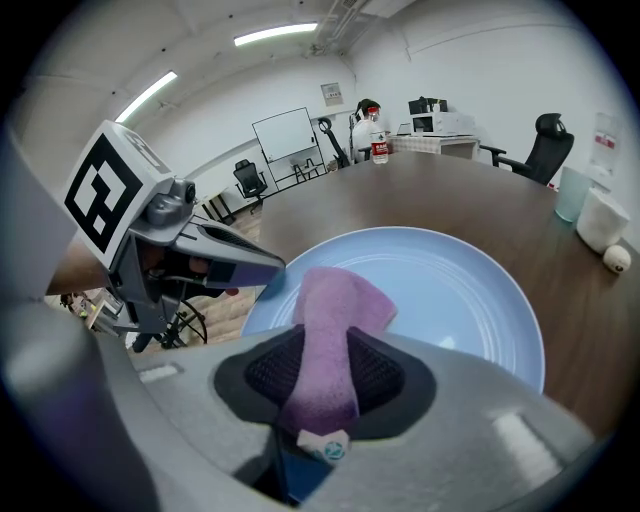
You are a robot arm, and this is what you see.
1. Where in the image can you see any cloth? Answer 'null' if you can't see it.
(335, 300)
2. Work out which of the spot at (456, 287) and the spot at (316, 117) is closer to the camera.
the spot at (456, 287)
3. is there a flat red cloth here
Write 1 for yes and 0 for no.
0
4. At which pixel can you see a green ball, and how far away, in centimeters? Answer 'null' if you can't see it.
null
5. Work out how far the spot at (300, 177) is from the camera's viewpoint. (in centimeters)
326.9 cm
